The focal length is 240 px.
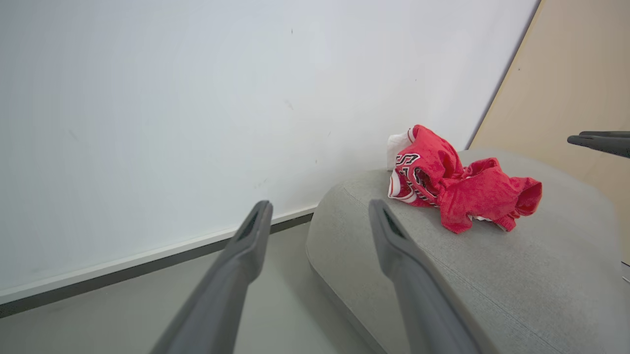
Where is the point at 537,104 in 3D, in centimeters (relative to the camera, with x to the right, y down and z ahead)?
(106.4, -39.8, 110.5)

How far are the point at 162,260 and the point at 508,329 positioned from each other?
2.380 ft

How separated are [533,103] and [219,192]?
1459 millimetres

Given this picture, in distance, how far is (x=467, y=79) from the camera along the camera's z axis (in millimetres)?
1110

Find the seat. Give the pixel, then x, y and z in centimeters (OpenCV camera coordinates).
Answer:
(492,275), at (26.7, 13.3, 35.3)

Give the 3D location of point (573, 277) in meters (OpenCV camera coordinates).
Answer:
(0.408, 0.143, 0.356)

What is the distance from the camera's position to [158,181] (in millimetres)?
510

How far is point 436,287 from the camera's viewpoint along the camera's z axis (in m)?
0.064

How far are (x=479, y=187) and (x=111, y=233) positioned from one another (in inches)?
28.62

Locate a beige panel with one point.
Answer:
(566, 89)

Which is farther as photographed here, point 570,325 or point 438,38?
point 438,38

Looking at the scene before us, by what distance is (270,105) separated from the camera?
0.585m

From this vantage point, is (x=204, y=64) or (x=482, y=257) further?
(x=204, y=64)

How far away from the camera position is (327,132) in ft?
2.447

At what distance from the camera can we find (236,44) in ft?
1.542

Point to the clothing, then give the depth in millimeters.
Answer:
(457,184), 425 millimeters

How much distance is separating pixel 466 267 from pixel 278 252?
0.530 m

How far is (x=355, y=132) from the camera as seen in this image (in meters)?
0.828

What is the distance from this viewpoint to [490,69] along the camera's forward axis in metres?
1.206
